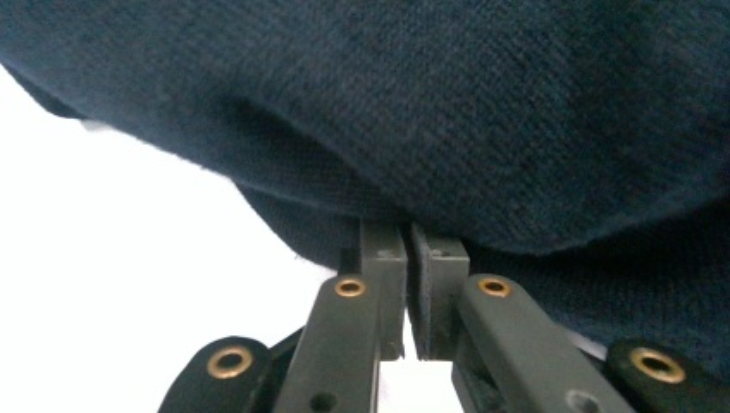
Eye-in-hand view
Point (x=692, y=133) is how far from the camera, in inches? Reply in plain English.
Point (x=692, y=133) has a depth from the camera of 4 in.
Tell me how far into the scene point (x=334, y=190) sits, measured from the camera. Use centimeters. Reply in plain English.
Along the camera's viewing axis, point (x=334, y=190) is 9 cm out.
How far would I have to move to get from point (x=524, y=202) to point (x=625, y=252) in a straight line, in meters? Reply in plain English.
Point (x=524, y=202) and point (x=625, y=252) are 0.03 m apart.
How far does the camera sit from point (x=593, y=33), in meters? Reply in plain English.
Point (x=593, y=33) is at a depth of 0.09 m.
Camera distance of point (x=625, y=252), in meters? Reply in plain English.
In camera coordinates, point (x=625, y=252) has a depth of 0.09 m.
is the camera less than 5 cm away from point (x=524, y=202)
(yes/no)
no
